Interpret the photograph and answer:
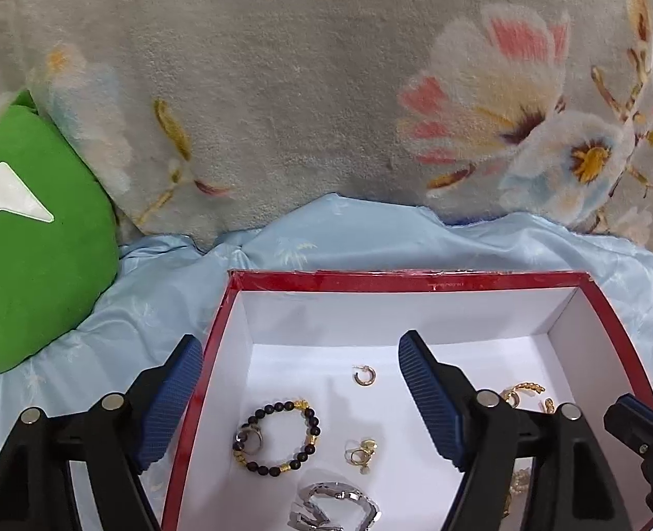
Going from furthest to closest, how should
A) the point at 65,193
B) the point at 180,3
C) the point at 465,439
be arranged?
the point at 65,193 > the point at 180,3 > the point at 465,439

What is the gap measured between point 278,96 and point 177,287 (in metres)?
0.206

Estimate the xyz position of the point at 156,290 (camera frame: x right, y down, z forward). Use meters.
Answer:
(-0.169, 0.027, 0.283)

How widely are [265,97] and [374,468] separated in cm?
31.5

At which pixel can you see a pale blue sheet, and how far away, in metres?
(175, 287), 0.289 metres

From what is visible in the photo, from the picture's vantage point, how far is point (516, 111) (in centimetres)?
24.6

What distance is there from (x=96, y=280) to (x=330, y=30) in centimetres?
35.3

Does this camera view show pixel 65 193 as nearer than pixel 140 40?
No

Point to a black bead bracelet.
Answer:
(314,426)

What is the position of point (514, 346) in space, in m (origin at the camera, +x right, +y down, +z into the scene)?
(0.194, 0.084, 0.277)

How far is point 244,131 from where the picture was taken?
27.4 cm

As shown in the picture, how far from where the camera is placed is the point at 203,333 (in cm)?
27.1

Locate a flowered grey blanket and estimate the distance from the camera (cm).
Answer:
(299, 70), 23.0 cm

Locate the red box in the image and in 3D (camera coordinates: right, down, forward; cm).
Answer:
[402, 279], at (5.6, 1.1, 23.0)

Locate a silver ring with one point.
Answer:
(250, 439)

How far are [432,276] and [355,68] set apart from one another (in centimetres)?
18.1

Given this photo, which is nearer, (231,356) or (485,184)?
(231,356)

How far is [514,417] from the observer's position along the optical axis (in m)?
0.067

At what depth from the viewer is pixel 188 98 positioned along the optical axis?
0.239 meters

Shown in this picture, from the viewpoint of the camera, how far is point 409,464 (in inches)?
7.87

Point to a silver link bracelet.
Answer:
(335, 517)

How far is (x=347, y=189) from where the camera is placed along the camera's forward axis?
1.097 feet

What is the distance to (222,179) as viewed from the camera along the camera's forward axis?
0.312 meters
